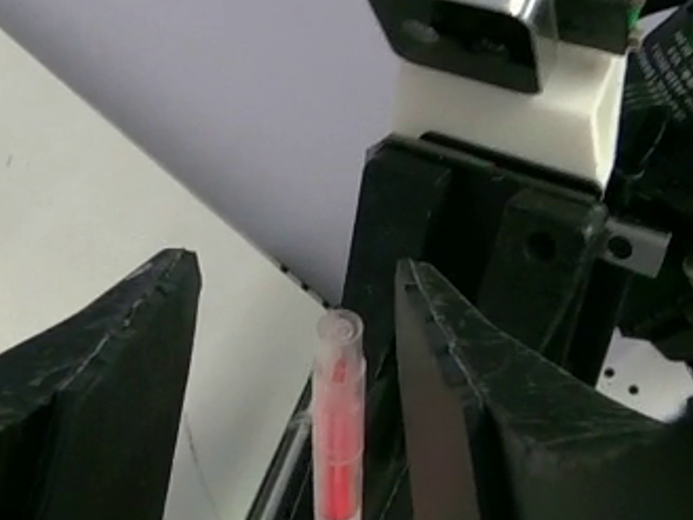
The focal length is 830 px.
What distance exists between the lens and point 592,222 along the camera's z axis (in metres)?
0.192

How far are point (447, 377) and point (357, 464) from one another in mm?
85

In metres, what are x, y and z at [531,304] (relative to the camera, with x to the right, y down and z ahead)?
(0.043, 0.010, 0.197)

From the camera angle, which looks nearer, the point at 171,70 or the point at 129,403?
the point at 129,403

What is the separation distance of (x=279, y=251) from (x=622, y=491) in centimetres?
85.6

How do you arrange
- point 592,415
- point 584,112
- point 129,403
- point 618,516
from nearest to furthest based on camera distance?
point 618,516 → point 592,415 → point 129,403 → point 584,112

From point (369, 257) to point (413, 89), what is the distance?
0.159 feet

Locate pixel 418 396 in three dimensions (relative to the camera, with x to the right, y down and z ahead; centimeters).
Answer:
(0.8, 1.6, 10.1)

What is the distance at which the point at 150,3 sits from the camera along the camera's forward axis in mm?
767

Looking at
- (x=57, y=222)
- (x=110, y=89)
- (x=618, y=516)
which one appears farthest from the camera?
(x=110, y=89)

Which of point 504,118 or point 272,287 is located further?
point 272,287

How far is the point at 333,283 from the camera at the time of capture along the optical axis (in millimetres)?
901

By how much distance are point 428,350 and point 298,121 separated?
0.715 m

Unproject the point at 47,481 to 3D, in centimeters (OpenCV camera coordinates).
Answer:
(-2.6, 1.9, 7.3)

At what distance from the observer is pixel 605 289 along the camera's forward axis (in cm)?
22.0

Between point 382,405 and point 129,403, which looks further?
point 382,405

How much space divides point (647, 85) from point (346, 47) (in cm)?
51.5

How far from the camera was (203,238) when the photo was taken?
80.2cm

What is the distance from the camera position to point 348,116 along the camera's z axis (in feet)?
2.572

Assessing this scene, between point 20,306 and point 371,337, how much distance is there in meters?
0.493

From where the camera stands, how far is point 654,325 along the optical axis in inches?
12.73

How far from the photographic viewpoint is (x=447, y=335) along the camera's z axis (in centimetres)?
10.4

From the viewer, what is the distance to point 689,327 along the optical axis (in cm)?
32.6
